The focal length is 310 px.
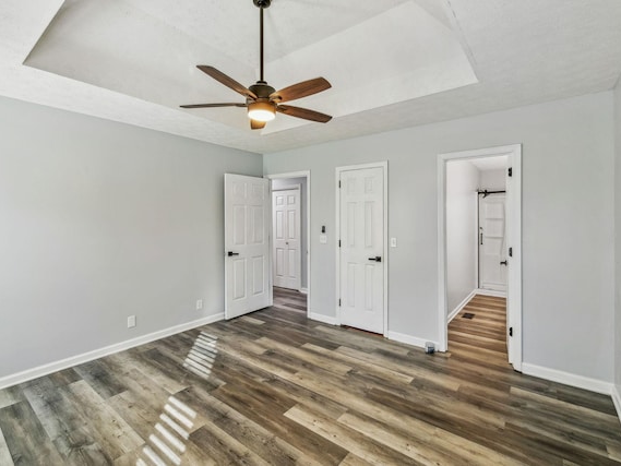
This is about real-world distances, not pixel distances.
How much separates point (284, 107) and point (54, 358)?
3.24 metres

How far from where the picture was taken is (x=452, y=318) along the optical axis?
4623 millimetres

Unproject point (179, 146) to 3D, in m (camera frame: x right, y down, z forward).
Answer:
(-1.68, -1.11, 3.99)

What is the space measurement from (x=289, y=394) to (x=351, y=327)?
1.77 metres

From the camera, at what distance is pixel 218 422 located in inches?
88.7

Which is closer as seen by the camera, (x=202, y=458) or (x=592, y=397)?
(x=202, y=458)

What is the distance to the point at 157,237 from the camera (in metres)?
3.81

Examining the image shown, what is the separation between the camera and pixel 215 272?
4.47 meters

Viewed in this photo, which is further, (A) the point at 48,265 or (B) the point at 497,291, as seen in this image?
(B) the point at 497,291

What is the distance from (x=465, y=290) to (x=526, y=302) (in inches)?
103

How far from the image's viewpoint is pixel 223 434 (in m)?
2.13

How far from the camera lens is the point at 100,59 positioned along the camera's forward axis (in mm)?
2539

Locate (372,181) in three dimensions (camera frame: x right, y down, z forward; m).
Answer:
(0.78, -0.65, 3.93)

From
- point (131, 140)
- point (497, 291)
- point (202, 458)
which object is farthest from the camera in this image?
point (497, 291)

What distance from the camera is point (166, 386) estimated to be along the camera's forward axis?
2.74m

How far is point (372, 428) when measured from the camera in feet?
7.16

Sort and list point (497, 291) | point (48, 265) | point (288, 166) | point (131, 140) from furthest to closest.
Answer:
point (497, 291) → point (288, 166) → point (131, 140) → point (48, 265)

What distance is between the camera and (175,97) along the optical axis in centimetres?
302

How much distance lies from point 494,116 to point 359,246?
205 centimetres

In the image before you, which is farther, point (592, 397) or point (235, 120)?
point (235, 120)

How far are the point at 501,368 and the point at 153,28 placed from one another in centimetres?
436

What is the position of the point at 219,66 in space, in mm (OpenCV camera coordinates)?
(-868, -1598, 2975)

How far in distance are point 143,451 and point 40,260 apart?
210cm
